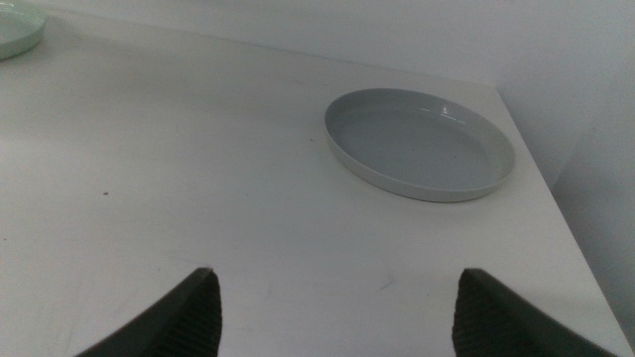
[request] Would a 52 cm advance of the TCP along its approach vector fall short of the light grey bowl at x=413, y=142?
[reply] nope
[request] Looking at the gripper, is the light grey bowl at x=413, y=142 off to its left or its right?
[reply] right
